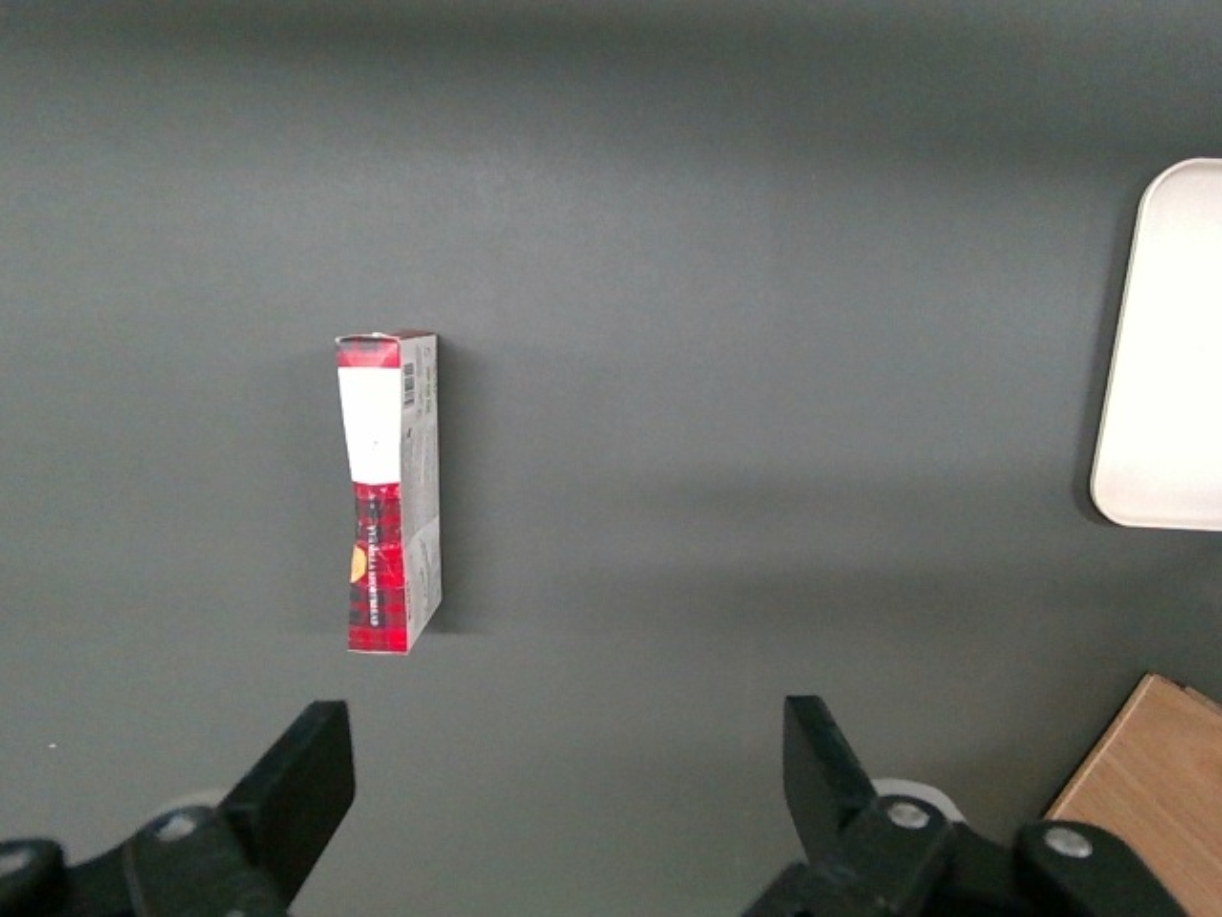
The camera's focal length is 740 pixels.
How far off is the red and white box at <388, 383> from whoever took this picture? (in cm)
43 cm
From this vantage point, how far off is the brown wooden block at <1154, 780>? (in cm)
53 cm
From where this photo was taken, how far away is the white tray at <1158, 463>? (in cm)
53 cm
